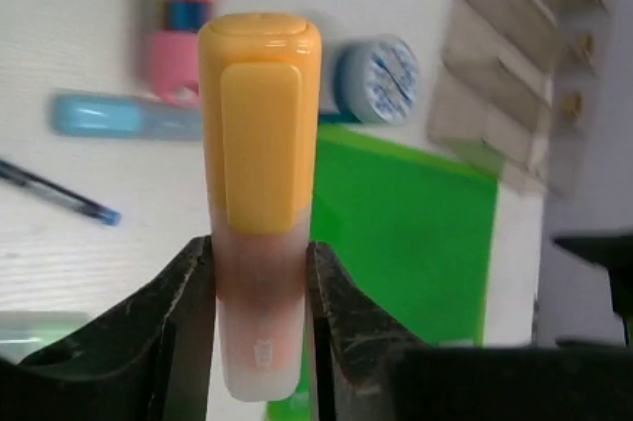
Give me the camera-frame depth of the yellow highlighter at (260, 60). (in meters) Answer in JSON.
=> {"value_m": 0.103}
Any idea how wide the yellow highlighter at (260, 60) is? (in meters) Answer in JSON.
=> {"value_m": 0.022}
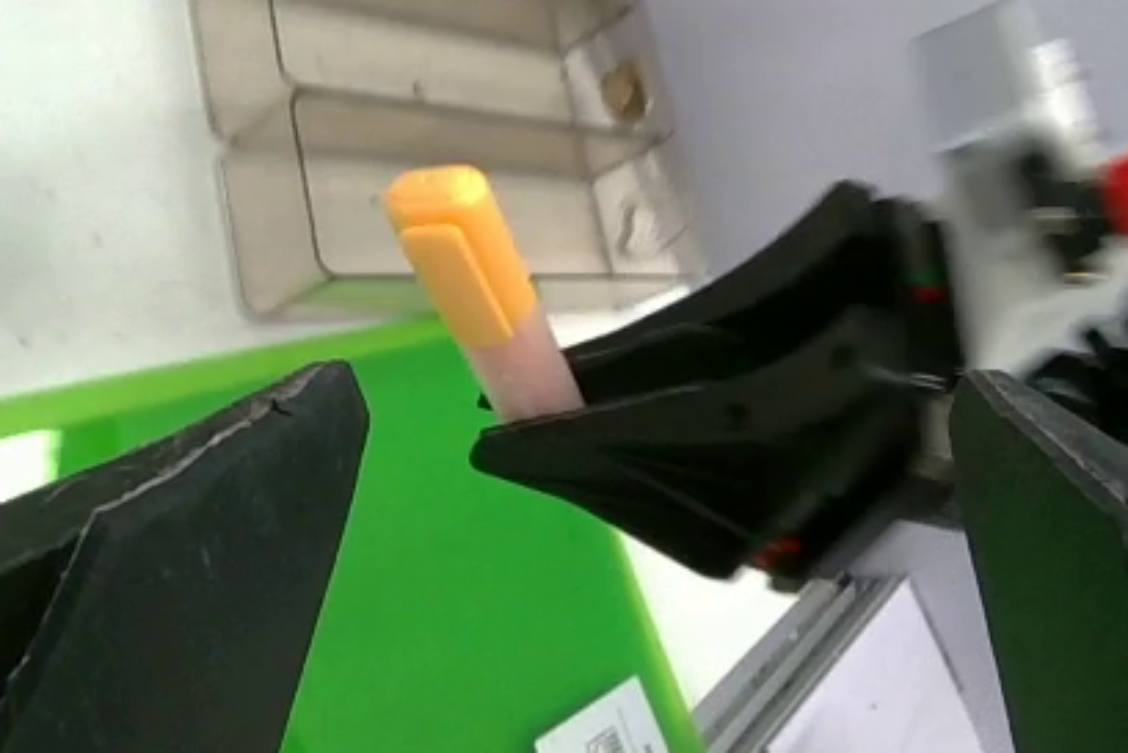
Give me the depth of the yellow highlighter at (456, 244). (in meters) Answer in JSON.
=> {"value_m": 0.257}
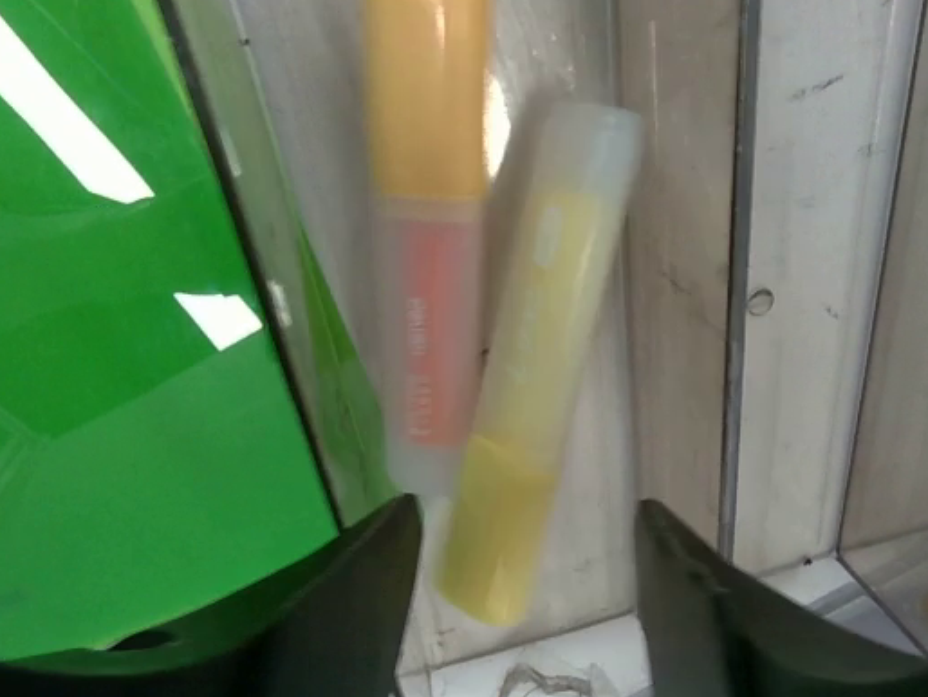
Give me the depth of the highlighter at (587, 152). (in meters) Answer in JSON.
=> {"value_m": 0.154}
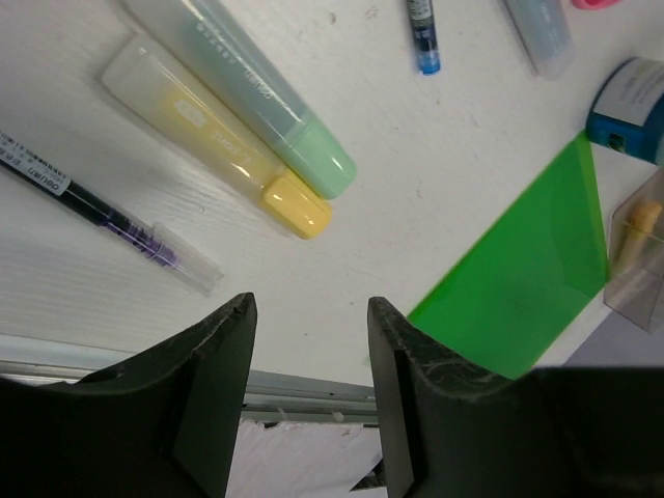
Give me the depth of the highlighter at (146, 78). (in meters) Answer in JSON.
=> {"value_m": 0.143}
